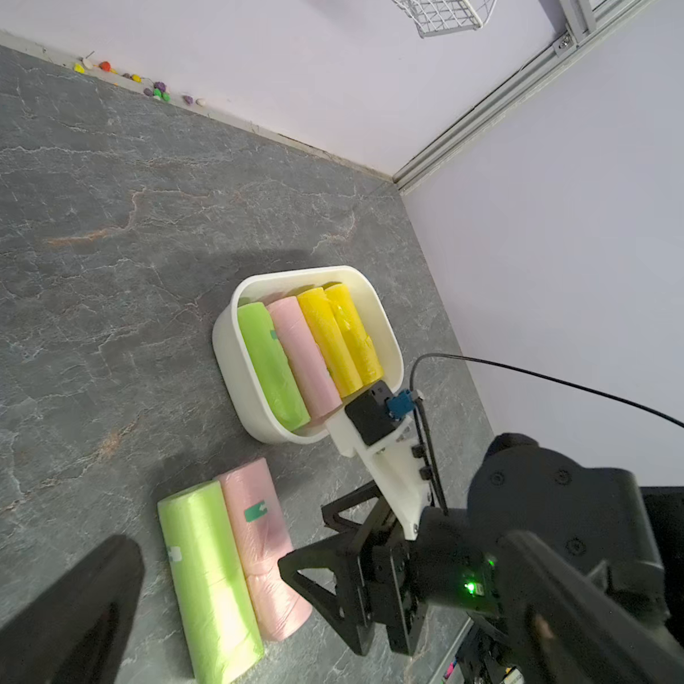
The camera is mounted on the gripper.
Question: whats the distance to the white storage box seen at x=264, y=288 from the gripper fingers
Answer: The gap is 32.2 centimetres.

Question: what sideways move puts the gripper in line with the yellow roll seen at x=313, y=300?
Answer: From here, 0.3 centimetres to the right.

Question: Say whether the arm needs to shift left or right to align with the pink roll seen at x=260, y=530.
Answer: Easy: left.

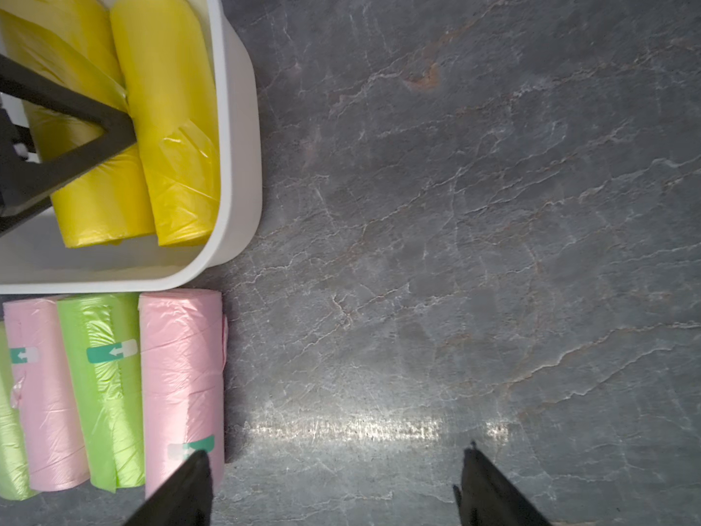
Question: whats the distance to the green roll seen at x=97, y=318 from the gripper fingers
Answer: The gap is 19.4 centimetres.

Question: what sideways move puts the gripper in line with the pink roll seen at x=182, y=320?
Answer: From here, 9.3 centimetres to the left.

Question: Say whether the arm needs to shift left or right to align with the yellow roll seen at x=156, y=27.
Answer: Easy: left.

